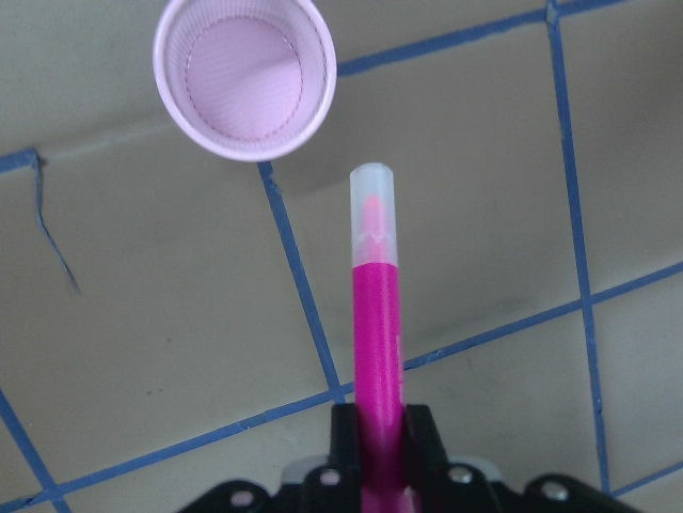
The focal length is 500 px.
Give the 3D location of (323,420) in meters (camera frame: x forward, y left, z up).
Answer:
(0.431, 0.017, -0.142)

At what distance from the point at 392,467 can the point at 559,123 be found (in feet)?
1.137

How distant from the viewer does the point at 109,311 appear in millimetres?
367

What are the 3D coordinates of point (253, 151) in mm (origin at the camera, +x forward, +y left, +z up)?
(262, 48, 56)

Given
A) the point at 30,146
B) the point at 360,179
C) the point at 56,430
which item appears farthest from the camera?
the point at 56,430

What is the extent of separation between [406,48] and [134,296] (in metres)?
0.268

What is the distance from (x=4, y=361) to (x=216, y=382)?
0.152 metres

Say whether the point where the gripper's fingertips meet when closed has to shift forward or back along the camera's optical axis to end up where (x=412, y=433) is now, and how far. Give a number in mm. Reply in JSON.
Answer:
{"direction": "back", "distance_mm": 24}

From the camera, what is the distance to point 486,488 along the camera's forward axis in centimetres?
10.8

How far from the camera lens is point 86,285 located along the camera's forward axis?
0.358m

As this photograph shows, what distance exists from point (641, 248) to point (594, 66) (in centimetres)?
17.0

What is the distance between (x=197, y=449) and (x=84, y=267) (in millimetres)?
176

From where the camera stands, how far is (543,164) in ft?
1.330

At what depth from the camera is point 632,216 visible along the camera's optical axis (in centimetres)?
43.7

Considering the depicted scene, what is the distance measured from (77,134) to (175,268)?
0.366ft

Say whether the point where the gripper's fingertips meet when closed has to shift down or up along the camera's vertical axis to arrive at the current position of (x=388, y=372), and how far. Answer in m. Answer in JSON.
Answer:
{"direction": "up", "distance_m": 0.023}

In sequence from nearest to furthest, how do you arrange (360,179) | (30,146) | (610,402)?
1. (360,179)
2. (30,146)
3. (610,402)

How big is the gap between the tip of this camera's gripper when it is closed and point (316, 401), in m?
0.274

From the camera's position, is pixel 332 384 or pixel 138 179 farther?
pixel 332 384

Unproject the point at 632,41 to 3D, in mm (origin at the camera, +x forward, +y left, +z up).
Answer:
(392, -229, 171)

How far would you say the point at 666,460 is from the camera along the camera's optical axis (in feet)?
1.754

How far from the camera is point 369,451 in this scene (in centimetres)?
14.2

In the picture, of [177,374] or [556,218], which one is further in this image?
[556,218]

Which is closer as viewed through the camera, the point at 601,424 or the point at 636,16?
the point at 636,16

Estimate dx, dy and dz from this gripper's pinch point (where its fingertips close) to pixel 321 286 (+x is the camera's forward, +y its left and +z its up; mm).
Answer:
(236, 29, 33)

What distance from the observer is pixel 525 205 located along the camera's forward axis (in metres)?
0.413

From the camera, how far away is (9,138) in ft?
1.057
